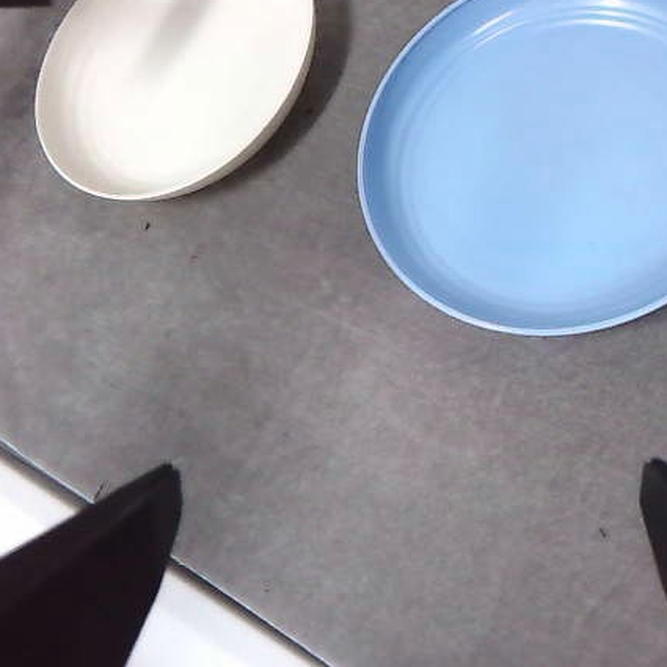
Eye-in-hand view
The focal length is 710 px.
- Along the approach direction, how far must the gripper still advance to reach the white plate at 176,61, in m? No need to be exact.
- Looks like 0.39 m.
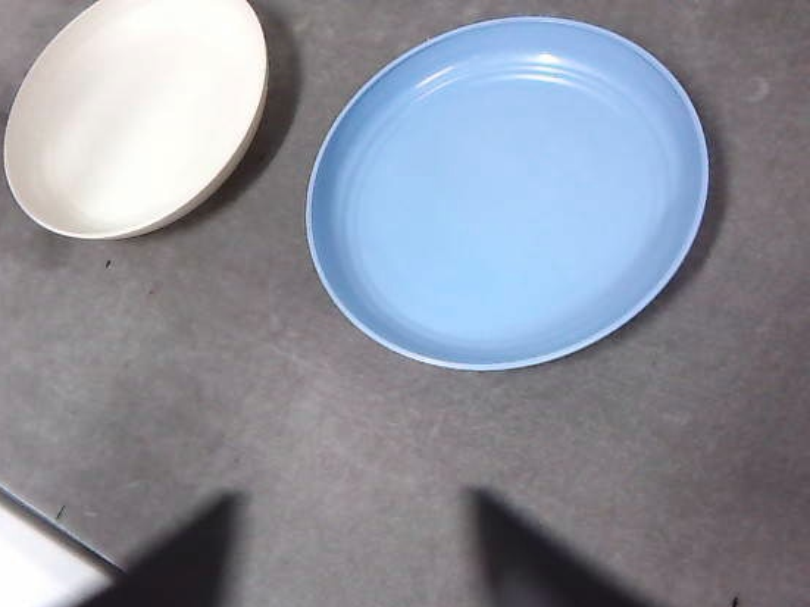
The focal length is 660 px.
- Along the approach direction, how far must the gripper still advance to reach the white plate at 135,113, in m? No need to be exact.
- Looks like 0.39 m.
